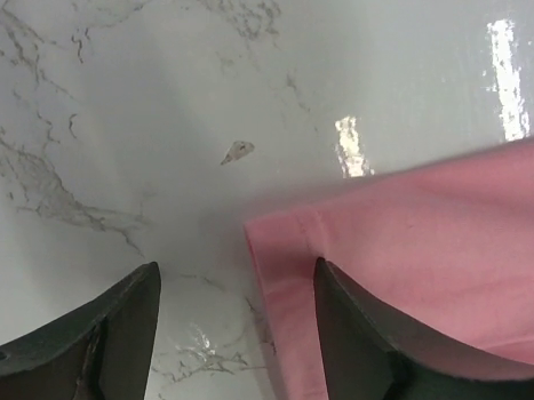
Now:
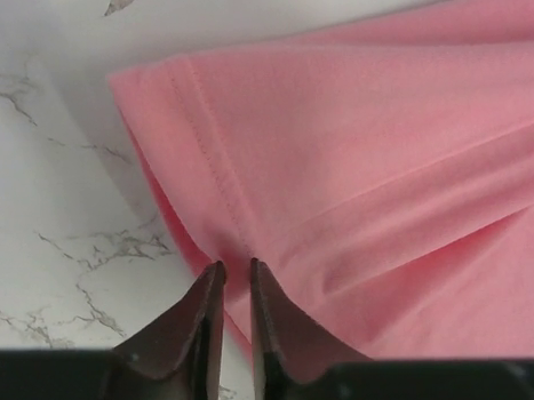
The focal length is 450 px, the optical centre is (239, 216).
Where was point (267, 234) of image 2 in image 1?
hidden
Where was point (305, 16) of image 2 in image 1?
[399, 171]
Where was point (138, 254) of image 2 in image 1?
[220, 369]
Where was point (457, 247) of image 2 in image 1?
hidden
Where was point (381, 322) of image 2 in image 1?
out of view
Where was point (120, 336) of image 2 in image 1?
out of view
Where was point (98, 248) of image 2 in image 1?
[184, 363]
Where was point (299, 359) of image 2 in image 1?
on the gripper
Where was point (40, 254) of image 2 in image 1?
hidden
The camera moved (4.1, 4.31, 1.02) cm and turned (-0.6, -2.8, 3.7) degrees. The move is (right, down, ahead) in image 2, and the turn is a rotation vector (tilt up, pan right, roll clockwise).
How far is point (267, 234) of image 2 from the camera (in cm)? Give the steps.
Match in image 1: hidden, so can't triangulate
Estimated depth ~ 16.3 cm
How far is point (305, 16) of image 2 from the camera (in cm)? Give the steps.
Match in image 1: (399, 171)
Lens distortion: small
Corrected for the turn = (399, 171) rotated by (0.6, 2.8, -3.7) degrees = (421, 154)
Disparity in y = 154 - 16 = 138 px
Pixels from centre = 154 - 216 = -62 px
Depth = (focal length * move down - pixels from centre * move ahead) / disparity = (450 * 4.31 - (-62) * 1.02) / 138 = (1939.5 - (-63.24)) / 138 = 2002.74 / 138 = 14.5 cm
